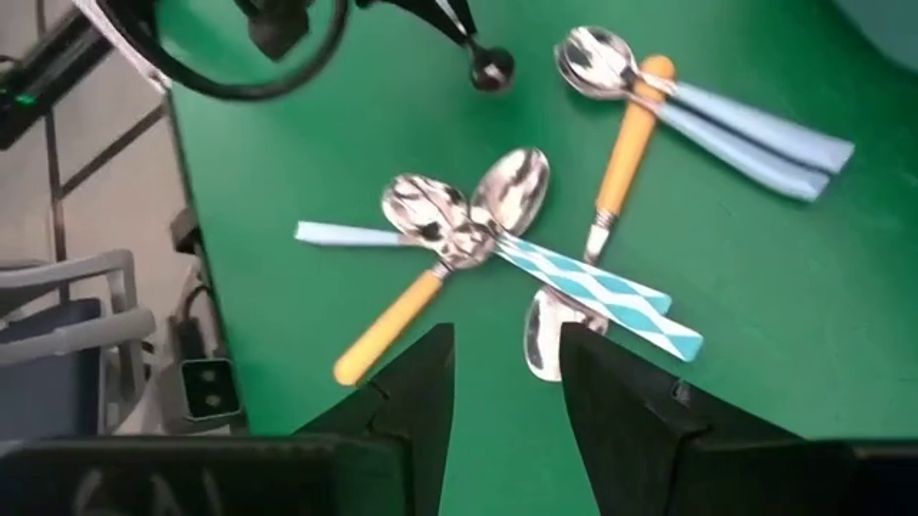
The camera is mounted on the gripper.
(1) A vertical line starts at the photo's centre and slides sideways. To cross the teal-and-white diamond handle before reaching a side edge, which way should it slide, right or left?
Solution: right
(2) Suppose the image is cut in two down the middle and only the left piece is saved. Is the teal-and-white diamond handle in the saved piece?
Solution: no
